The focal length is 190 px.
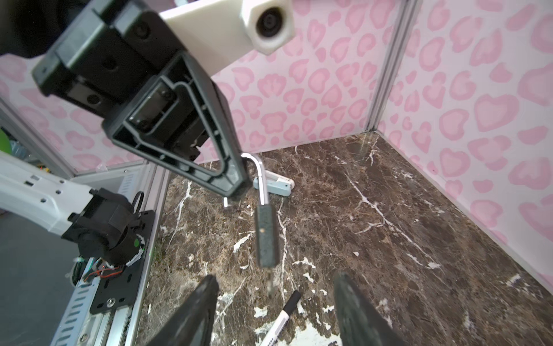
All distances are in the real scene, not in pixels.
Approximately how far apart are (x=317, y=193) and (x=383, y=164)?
9.25 inches

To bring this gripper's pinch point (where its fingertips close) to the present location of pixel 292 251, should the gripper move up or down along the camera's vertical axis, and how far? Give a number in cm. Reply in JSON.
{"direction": "down", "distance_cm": 10.3}

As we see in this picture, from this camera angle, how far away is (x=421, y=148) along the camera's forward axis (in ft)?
1.879

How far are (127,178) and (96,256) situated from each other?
295 mm

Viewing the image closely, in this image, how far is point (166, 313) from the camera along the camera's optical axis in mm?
337

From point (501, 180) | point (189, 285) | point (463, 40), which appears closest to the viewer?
point (189, 285)

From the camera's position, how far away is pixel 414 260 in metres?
0.384

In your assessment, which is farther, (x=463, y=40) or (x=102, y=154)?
(x=102, y=154)

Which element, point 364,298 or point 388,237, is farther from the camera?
point 388,237

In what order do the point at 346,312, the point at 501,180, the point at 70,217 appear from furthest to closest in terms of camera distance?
the point at 501,180, the point at 70,217, the point at 346,312

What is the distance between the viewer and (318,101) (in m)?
0.653

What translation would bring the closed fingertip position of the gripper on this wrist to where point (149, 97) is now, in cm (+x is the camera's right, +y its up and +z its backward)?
(-7.1, 9.1, -1.7)

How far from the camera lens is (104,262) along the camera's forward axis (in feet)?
1.278

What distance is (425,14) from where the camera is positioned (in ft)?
1.646

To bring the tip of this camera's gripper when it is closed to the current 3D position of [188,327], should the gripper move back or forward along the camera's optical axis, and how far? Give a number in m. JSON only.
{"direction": "back", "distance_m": 0.030}

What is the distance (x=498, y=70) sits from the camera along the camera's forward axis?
1.265ft

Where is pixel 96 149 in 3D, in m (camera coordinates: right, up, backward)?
(-0.534, 0.066, -0.577)

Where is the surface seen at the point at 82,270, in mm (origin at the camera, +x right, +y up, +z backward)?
(-392, -184, -393)

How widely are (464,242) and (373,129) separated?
17.49 inches

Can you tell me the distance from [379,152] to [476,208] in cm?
25.5

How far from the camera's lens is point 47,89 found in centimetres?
9.5

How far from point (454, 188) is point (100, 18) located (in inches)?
27.11

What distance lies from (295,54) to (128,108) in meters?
0.534

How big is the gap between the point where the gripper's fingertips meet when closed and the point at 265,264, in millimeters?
9

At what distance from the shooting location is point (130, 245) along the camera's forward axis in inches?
14.85

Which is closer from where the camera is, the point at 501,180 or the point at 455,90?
the point at 501,180

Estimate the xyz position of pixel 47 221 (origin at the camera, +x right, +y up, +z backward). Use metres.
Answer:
(-0.326, -0.064, -0.277)
